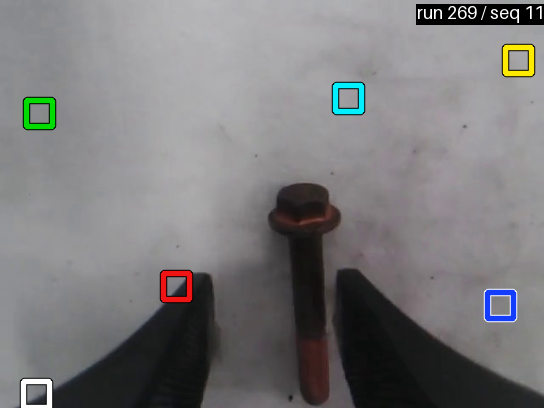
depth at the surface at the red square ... 0.132 metres.
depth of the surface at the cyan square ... 0.121 metres.
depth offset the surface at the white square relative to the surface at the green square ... 0.022 metres.
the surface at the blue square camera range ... 0.141 metres.
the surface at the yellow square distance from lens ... 0.121 metres.
